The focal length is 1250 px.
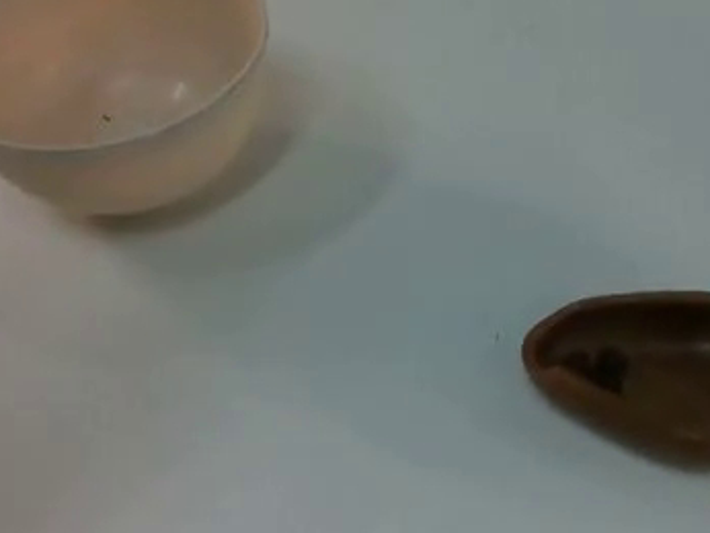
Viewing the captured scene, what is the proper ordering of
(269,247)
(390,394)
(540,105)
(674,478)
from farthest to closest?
(540,105)
(269,247)
(390,394)
(674,478)

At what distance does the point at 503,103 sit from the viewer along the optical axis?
0.608 m

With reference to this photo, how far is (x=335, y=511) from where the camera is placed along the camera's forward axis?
0.456 metres

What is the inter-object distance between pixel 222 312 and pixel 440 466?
4.93 inches

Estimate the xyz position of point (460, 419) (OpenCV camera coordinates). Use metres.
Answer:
(0.040, 0.059, 0.477)

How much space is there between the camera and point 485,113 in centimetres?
60.3

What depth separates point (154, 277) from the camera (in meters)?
0.554

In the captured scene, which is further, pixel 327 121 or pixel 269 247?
pixel 327 121

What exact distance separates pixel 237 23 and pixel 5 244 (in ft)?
0.474

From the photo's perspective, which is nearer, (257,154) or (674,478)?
(674,478)

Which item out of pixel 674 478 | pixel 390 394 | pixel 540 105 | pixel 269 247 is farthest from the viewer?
pixel 540 105

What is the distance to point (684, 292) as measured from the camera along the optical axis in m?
0.474

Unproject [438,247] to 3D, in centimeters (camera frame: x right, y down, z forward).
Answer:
(3.6, -0.9, 54.5)

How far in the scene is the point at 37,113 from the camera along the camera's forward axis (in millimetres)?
610

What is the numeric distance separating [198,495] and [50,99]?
236 millimetres

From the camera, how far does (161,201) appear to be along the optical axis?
546mm

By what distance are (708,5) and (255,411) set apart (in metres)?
0.327

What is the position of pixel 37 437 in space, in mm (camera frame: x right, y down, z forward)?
(-123, 67, 501)

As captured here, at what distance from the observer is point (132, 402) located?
507 mm

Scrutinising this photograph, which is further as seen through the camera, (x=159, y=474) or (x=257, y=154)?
(x=257, y=154)

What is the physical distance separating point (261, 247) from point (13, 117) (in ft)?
0.438

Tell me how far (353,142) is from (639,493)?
236 millimetres

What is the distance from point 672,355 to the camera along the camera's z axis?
474 mm
